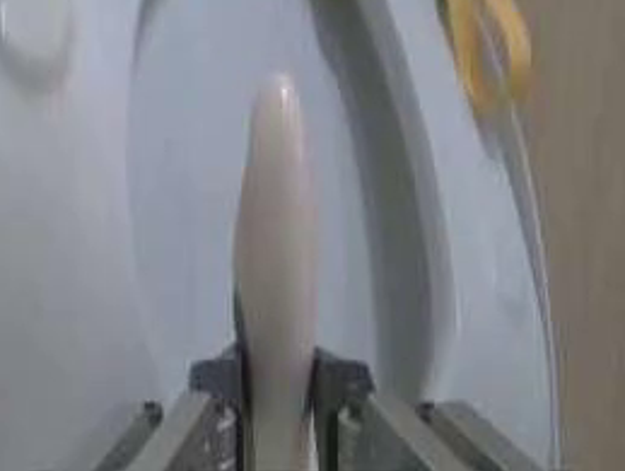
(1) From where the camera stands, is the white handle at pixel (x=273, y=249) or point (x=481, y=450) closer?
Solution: Point (x=481, y=450)
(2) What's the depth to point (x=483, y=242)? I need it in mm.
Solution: Approximately 466 mm
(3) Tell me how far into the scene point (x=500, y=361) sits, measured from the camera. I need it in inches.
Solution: Approximately 17.6 in
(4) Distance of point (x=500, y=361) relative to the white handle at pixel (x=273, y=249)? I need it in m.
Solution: Approximately 0.285 m
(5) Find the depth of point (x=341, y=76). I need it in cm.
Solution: Approximately 50.3 cm
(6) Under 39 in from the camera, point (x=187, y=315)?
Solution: Yep
